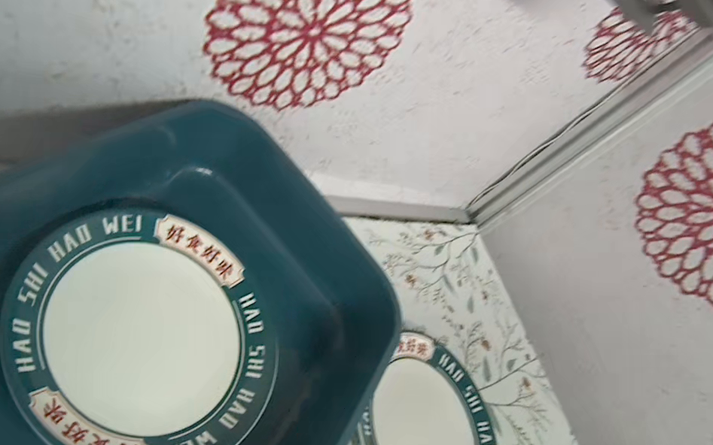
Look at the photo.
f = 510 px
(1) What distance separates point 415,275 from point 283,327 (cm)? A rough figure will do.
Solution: 22
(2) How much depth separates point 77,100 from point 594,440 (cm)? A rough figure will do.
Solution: 32
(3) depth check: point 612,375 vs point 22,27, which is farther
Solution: point 612,375
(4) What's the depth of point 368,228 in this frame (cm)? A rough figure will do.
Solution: 59
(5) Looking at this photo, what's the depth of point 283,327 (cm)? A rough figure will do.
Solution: 43
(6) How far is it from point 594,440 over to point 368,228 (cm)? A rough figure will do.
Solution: 43
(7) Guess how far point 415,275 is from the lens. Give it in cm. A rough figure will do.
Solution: 60
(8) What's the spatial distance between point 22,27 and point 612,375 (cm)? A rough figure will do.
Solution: 73
